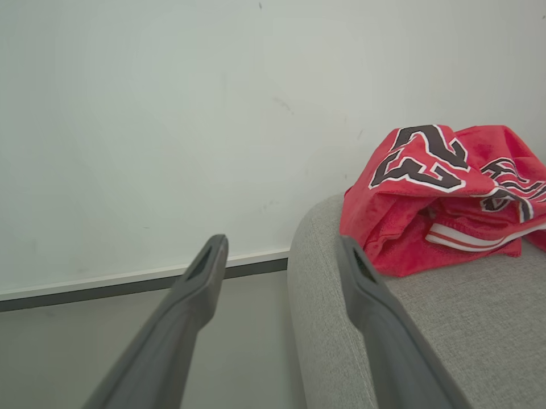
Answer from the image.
Say which is nearer to the lens: the point at (524,177) or the white wall at (94,114). Answer in a sentence.
Answer:
It's the point at (524,177).
Say which is nearer to the lens: the point at (13,362) or the point at (127,34). Answer in a sentence.
Answer:
It's the point at (127,34).
Say which is nearer to the lens: the point at (136,163) or the point at (272,286). Answer in a sentence.
Answer:
It's the point at (136,163).
